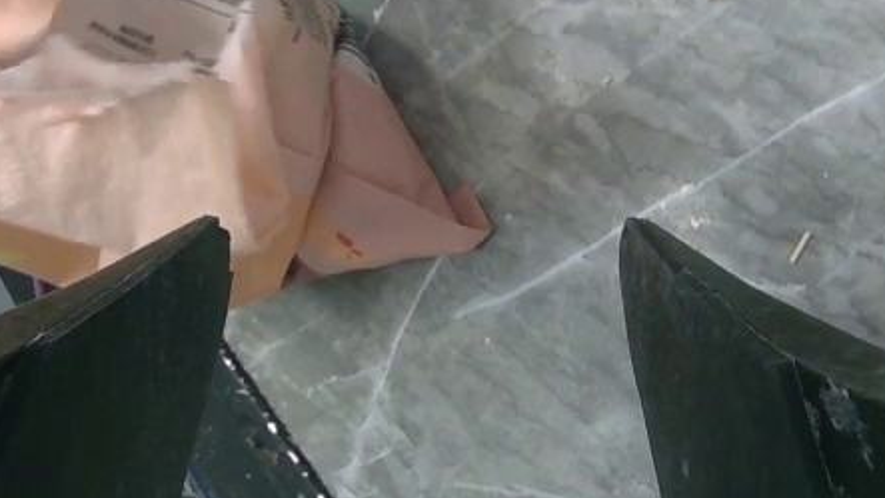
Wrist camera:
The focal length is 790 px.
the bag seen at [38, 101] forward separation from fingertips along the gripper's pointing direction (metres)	0.03
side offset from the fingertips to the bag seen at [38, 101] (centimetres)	left 9
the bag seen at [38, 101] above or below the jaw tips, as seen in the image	above
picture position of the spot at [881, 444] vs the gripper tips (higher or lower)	lower
